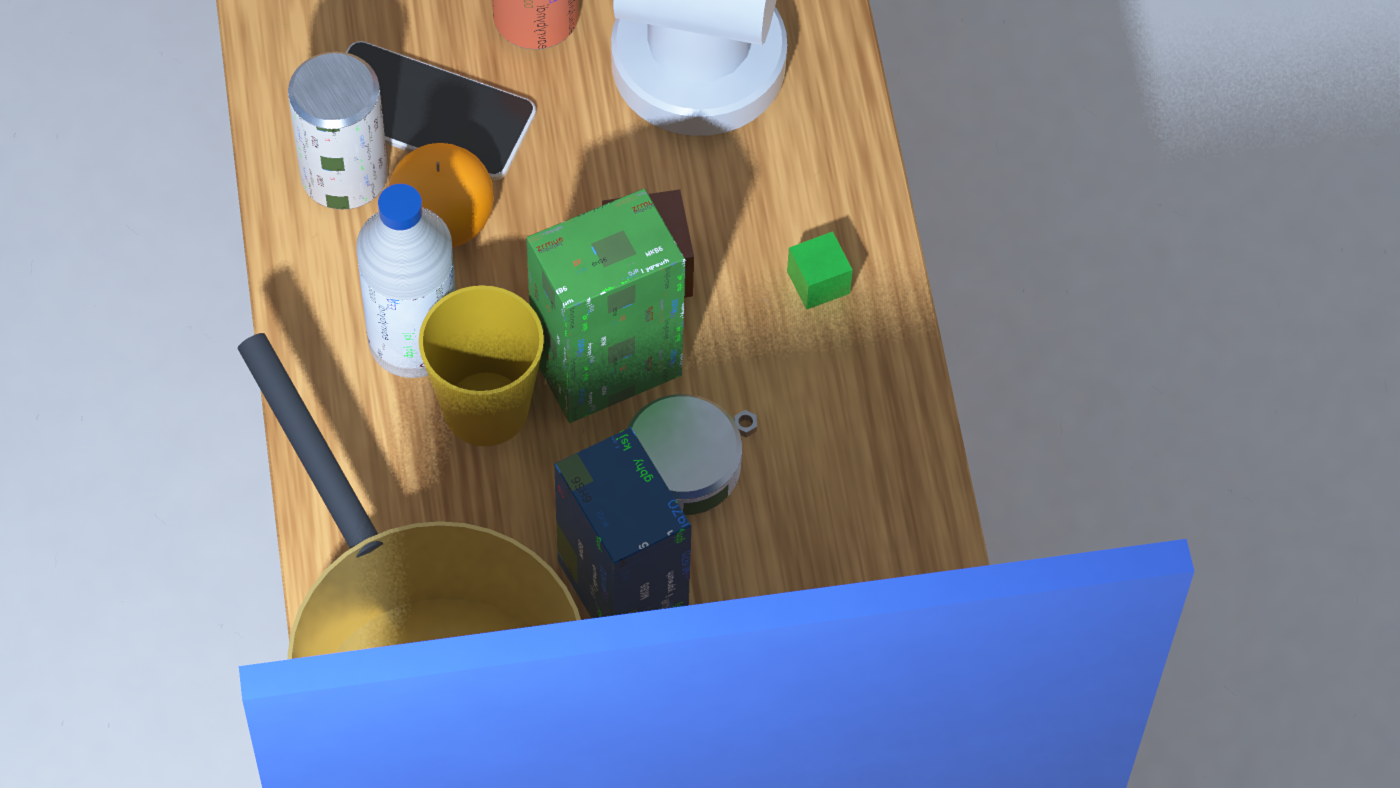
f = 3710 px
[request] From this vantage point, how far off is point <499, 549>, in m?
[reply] The depth of point <499, 549> is 2.54 meters.
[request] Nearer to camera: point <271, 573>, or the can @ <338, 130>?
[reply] Of point <271, 573> and the can @ <338, 130>, the lower depth value goes to the can @ <338, 130>.
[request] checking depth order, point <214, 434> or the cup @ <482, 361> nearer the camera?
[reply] Between point <214, 434> and the cup @ <482, 361>, the one closer to the camera is the cup @ <482, 361>.
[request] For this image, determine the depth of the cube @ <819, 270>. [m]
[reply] The camera's distance to the cube @ <819, 270> comes out to 2.72 meters.
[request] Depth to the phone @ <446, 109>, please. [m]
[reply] Seen from the camera, the phone @ <446, 109> lies at a depth of 2.81 meters.
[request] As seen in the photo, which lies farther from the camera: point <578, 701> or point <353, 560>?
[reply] Of point <578, 701> and point <353, 560>, the more remote from the camera is point <353, 560>.
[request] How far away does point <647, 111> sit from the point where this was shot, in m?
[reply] Measured from the camera, point <647, 111> is 2.80 meters away.
